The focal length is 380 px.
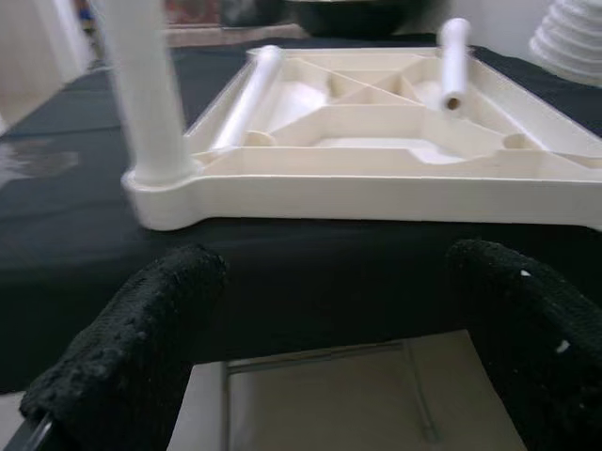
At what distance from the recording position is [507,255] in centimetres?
8.1

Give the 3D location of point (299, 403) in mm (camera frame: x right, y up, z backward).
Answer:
(-5, -386, -818)

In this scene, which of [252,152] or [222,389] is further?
[222,389]

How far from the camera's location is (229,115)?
0.361m

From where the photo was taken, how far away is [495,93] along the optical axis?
0.401 meters

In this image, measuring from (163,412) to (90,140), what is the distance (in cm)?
36.2

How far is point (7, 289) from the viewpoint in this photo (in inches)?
8.86

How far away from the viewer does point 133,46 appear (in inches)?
7.96

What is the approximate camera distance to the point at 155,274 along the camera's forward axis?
0.252 ft

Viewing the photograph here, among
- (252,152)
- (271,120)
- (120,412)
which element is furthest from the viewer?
(271,120)

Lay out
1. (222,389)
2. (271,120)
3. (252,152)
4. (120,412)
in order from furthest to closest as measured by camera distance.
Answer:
(222,389)
(271,120)
(252,152)
(120,412)

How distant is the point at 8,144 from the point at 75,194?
0.434 feet

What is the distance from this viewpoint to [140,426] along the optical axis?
2.44 inches

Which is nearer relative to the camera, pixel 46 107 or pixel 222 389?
pixel 46 107

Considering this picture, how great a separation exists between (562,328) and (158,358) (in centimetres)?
6.8

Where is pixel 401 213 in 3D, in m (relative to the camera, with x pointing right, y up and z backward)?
(0.065, 0.007, -0.250)

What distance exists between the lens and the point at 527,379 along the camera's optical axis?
2.73 inches

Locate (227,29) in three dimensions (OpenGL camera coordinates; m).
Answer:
(-0.174, 0.456, -0.881)

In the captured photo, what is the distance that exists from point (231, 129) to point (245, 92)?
8.0 centimetres

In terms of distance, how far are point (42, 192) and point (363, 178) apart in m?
0.242

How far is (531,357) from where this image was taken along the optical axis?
6.8 cm

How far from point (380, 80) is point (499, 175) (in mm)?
235

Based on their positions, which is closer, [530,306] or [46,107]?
[530,306]
